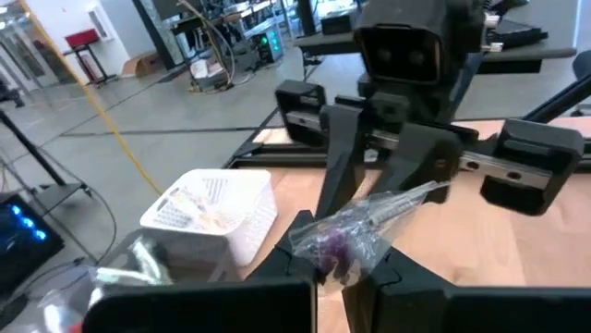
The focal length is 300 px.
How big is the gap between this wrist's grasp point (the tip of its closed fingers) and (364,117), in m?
0.106

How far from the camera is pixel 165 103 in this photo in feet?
14.500

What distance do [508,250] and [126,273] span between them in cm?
51.1

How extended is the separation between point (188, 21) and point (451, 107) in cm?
471.8

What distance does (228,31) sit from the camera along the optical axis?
4481 mm

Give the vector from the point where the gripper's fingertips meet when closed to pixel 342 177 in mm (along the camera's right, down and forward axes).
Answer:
(16, -15, 66)

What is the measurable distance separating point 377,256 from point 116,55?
7.306 meters

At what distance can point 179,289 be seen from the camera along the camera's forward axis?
36 millimetres

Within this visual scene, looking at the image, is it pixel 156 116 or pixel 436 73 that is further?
pixel 156 116

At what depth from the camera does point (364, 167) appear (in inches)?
8.10

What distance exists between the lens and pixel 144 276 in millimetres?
415

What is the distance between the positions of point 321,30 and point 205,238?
33.19 inches

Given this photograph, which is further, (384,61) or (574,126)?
(574,126)

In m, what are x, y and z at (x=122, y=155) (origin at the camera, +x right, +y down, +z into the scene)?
(-1.894, -0.146, 3.205)

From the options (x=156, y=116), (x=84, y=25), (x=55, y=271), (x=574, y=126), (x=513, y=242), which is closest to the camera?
(x=513, y=242)

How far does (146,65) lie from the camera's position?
596.2 centimetres

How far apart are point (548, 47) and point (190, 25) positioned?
4.436m

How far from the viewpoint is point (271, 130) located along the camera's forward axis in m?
0.831

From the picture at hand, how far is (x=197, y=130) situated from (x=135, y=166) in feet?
2.390

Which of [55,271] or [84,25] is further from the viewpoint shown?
[84,25]

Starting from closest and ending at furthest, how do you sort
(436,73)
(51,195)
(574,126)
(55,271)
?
1. (436,73)
2. (574,126)
3. (55,271)
4. (51,195)

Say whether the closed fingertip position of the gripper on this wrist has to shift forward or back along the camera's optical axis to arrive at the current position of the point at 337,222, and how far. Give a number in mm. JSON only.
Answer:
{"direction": "back", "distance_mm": 17}

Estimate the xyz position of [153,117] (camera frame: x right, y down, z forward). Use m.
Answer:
(-1.947, -0.694, 4.019)

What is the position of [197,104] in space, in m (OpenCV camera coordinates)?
(-1.365, -0.884, 4.042)

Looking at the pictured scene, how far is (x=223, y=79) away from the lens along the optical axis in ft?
14.688

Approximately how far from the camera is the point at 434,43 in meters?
0.153

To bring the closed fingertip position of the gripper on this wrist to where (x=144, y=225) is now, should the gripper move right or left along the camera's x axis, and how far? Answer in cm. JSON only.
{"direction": "left", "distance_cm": 25.4}
